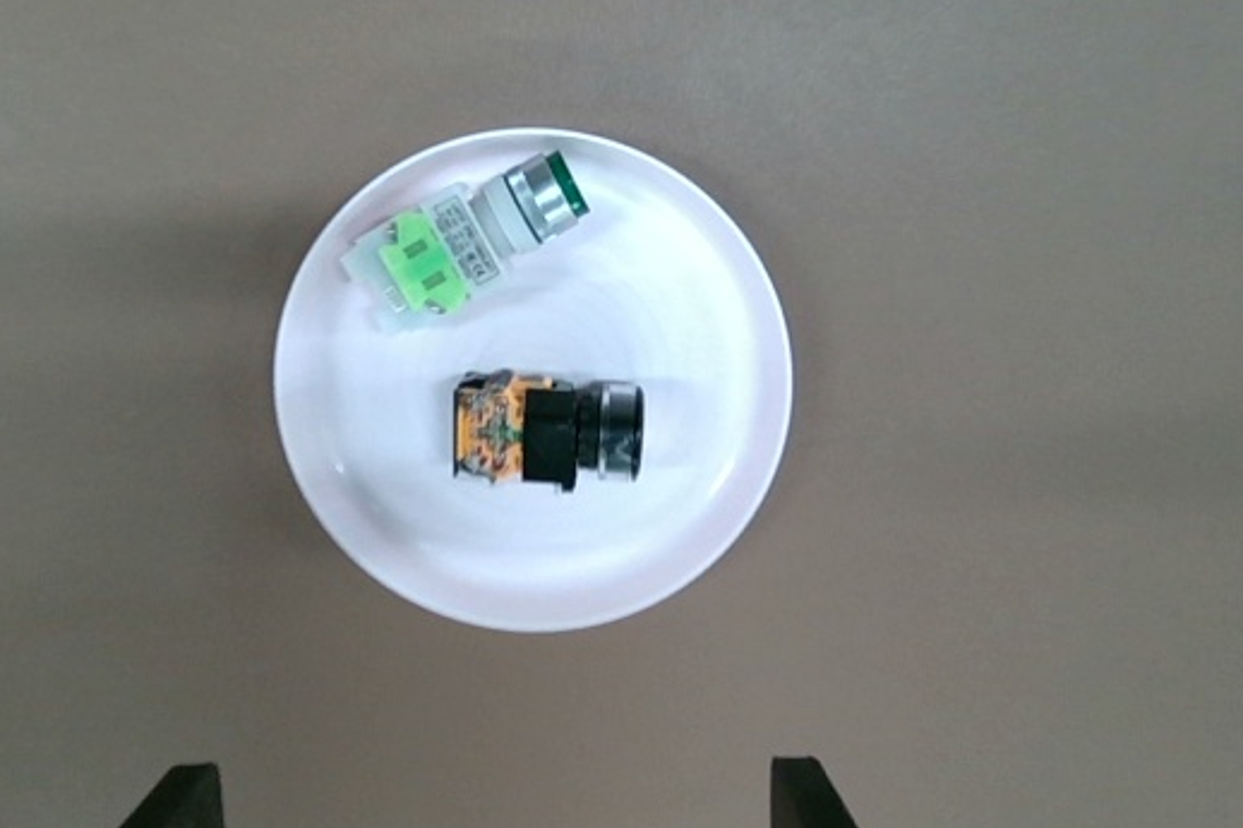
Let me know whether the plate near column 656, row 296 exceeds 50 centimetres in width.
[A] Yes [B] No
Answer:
B
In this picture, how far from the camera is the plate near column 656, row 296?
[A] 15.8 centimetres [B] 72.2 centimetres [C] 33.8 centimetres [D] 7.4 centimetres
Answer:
C
